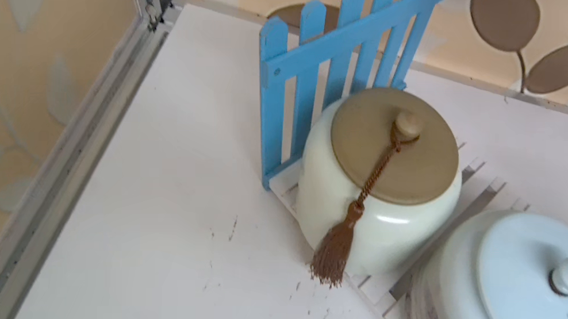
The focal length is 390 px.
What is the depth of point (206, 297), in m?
0.32
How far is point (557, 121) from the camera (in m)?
0.52
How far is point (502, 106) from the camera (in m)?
0.51
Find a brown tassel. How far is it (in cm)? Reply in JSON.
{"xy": [333, 252], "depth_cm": 29.4}
